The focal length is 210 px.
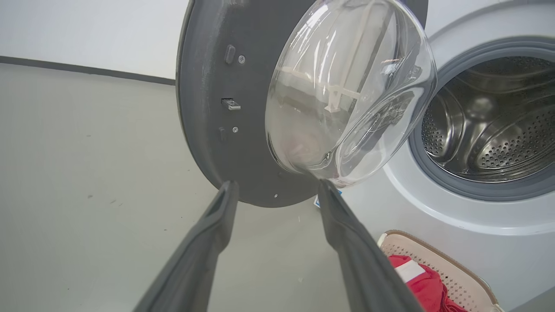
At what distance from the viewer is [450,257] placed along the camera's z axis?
1.723ft

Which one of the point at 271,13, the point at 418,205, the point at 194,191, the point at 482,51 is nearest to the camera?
the point at 271,13

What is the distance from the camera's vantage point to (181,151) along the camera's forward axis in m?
0.944

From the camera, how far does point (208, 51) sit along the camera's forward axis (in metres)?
0.199

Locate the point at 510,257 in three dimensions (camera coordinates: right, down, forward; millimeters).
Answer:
(525, 239, 441)

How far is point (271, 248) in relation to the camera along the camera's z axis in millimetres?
623

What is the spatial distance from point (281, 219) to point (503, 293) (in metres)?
0.593

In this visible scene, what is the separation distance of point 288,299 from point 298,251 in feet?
0.450

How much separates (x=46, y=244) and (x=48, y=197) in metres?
0.190

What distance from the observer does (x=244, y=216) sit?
701 mm

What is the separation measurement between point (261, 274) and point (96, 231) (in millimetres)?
477

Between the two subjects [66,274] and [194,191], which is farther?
[194,191]

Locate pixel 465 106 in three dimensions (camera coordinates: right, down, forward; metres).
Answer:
(0.642, -0.151, 0.701)

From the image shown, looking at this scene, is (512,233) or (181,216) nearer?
(512,233)

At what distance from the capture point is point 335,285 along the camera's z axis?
1.830ft

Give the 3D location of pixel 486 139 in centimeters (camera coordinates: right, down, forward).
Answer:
(69.3, -3.9, 67.5)

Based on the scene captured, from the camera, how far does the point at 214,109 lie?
226 millimetres

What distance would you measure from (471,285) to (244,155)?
0.648 m

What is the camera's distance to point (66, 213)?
23.92 inches

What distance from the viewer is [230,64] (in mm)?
212

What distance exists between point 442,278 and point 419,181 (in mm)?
263

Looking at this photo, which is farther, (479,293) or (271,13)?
(479,293)

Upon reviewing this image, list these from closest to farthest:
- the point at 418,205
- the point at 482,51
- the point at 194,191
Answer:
the point at 482,51 → the point at 418,205 → the point at 194,191
